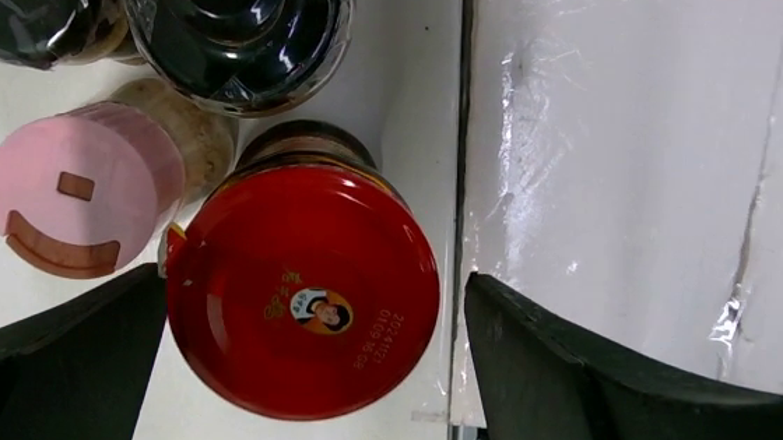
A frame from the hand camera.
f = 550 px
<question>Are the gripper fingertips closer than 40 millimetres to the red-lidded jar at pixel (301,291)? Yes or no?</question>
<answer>Yes.</answer>
